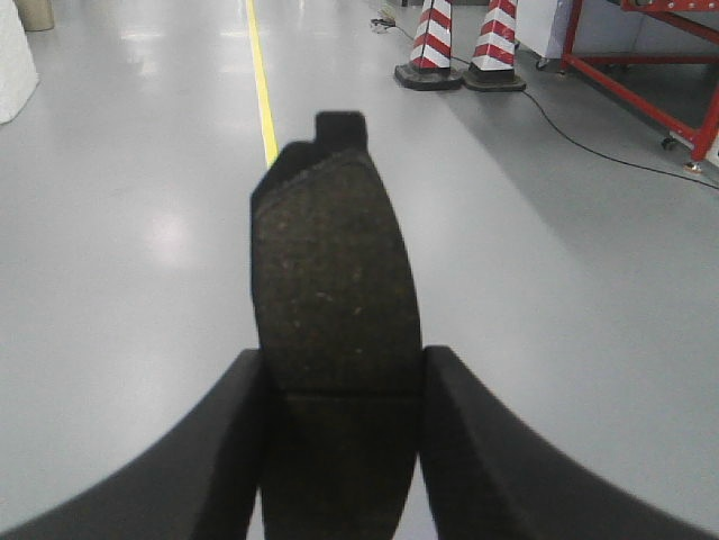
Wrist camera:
Q: Estimate the distance from the camera to point column 445, row 217.
A) 209 cm
B) 139 cm
A: A
Q: Say which is more distant from the camera: point column 640, row 219 or point column 185, row 402.
A) point column 640, row 219
B) point column 185, row 402
A: A
Q: Between point column 445, row 217 and point column 185, row 402, how far is it?
A) 36 cm
B) 65 cm
C) 212 cm
D) 118 cm
A: D
Q: More than 480 cm between the camera and point column 58, row 55?
A) No
B) Yes
A: A
Q: Guess how far point column 583, row 479 is from the lens.
A) 12 cm
B) 8 cm
A: B
Q: Quick sanity check: point column 434, row 123 more than 630 cm out from the camera?
A) No
B) Yes
A: A
